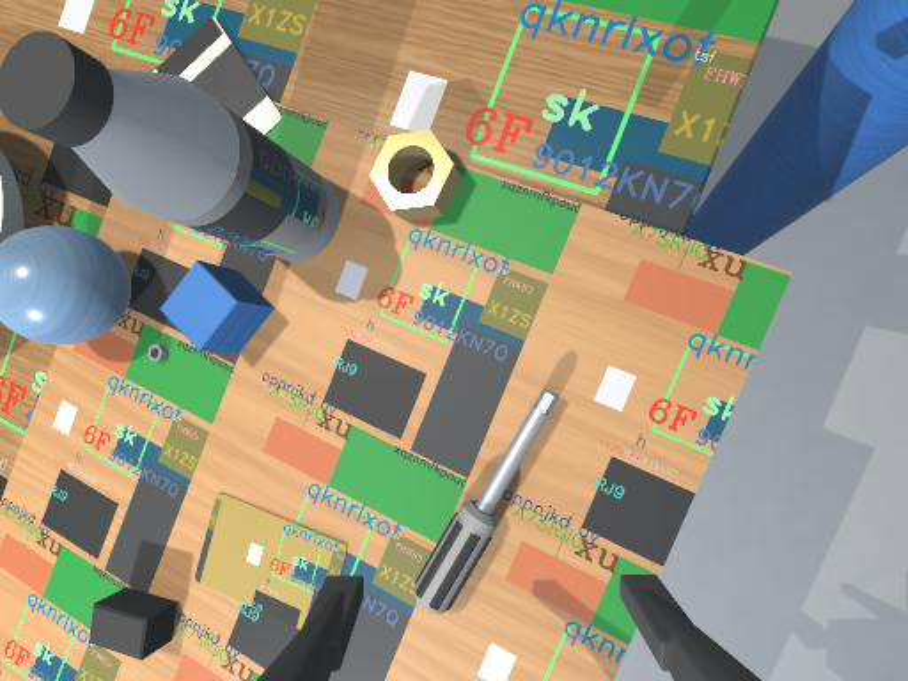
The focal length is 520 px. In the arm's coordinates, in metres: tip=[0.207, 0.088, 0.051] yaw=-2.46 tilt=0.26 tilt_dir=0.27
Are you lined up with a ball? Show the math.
Ball: at (61, 284)
Spot straight below the gripper: (529, 494)
Offset right in the picture ≈ -0.234 m
Offset up in the picture ≈ 0.106 m
Picture right, in the arm's axes = (cos(yaw), sin(yaw)) = (cos(-2.46), sin(-2.46)) = (-0.777, -0.630)
Picture up, in the arm's axes = (-sin(yaw), cos(yaw)) = (0.630, -0.777)
Move = offset right × picture right + offset up × picture up = -0.234 × (-0.777, -0.630) + 0.106 × (0.630, -0.777) = (0.249, 0.065) m
New position = tip + move = (0.207, 0.088) + (0.249, 0.065) = (0.456, 0.153) m
Length of the move = √(0.249² + 0.065²) = 0.257 m
Lined up (within 0.02 m)? 0.257 ≥ 0.02, so no
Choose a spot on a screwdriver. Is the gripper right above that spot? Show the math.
Screwdriver: at (476, 522)
Spot straight below the gripper: (529, 494)
Offset right in the picture ≈ -0.022 m
Offset up in the picture ≈ -0.010 m
Picture right, in the arm's axes = (cos(yaw), sin(yaw)) = (cos(-2.46), sin(-2.46)) = (-0.777, -0.630)
Picture up, in the arm's axes = (-sin(yaw), cos(yaw)) = (0.630, -0.777)
Move = offset right × picture right + offset up × picture up = -0.022 × (-0.777, -0.630) + (-0.010) × (0.630, -0.777) = (0.011, 0.022) m
New position = tip + move = (0.207, 0.088) + (0.011, 0.022) = (0.218, 0.110) m
Length of the move = √(0.011² + 0.022²) = 0.025 m
Lined up (within 0.02 m)? 0.025 ≥ 0.02, so no
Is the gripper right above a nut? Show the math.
Nut: at (399, 162)
Spot straight below the gripper: (529, 494)
Offset right in the picture ≈ -0.064 m
Offset up in the picture ≈ 0.170 m
Picture right, in the arm's axes = (cos(yaw), sin(yaw)) = (cos(-2.46), sin(-2.46)) = (-0.777, -0.630)
Picture up, in the arm's axes = (-sin(yaw), cos(yaw)) = (0.630, -0.777)
Move = offset right × picture right + offset up × picture up = -0.064 × (-0.777, -0.630) + 0.170 × (0.630, -0.777) = (0.157, -0.092) m
New position = tip + move = (0.207, 0.088) + (0.157, -0.092) = (0.364, -0.004) m
Length of the move = √(0.157² + (-0.092)²) = 0.182 m
Lined up (within 0.02 m)? 0.182 ≥ 0.02, so no
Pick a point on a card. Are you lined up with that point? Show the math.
Card: at (266, 559)
Spot straight below the gripper: (529, 494)
Offset right in the picture ≈ -0.147 m
Offset up in the picture ≈ -0.044 m
Picture right, in the arm's axes = (cos(yaw), sin(yaw)) = (cos(-2.46), sin(-2.46)) = (-0.777, -0.630)
Picture up, in the arm's axes = (-sin(yaw), cos(yaw)) = (0.630, -0.777)
Move = offset right × picture right + offset up × picture up = -0.147 × (-0.777, -0.630) + (-0.044) × (0.630, -0.777) = (0.086, 0.127) m
New position = tip + move = (0.207, 0.088) + (0.086, 0.127) = (0.293, 0.215) m
Length of the move = √(0.086² + 0.127²) = 0.153 m
Lined up (within 0.02 m)? 0.153 ≥ 0.02, so no
